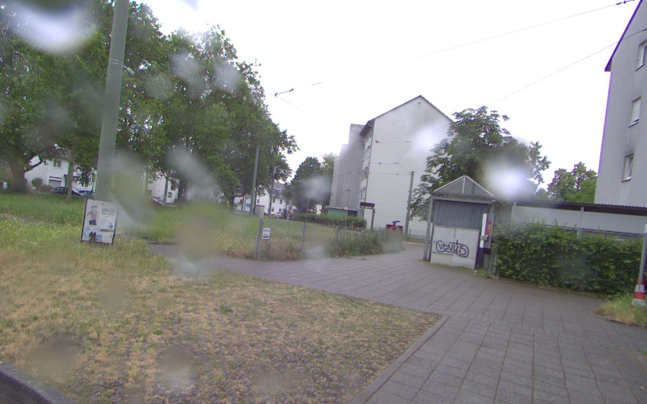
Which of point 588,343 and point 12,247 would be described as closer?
point 588,343

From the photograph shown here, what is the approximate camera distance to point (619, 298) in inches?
371

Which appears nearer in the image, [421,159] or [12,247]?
[12,247]

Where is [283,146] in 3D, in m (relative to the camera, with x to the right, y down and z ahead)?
(-4.49, -5.85, 47.35)

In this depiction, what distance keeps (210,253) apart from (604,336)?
9159 mm

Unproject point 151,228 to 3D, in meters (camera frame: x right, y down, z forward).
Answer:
(-6.35, 0.93, 15.38)

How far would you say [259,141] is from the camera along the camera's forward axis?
140 feet

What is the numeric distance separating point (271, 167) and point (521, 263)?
4676 cm

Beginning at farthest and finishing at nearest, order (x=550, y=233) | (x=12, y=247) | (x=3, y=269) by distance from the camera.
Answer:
(x=550, y=233) → (x=12, y=247) → (x=3, y=269)

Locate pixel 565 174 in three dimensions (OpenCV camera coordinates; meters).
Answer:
(39.74, -4.33, 74.74)

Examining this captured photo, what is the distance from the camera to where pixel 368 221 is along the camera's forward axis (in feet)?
182

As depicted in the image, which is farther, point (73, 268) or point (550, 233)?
point (550, 233)

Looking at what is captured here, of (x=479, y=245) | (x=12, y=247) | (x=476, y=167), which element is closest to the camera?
(x=12, y=247)

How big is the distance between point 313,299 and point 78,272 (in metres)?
4.00

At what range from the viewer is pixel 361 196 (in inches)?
2377

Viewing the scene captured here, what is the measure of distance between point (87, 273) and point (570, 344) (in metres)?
7.50

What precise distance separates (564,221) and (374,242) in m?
8.21

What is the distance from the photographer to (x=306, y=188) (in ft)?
250

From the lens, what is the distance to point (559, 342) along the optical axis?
6.35 m

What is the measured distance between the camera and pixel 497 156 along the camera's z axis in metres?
40.5

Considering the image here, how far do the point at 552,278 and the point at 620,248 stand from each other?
5.60 ft

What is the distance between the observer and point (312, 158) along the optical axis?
259ft

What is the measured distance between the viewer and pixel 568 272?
39.9 ft
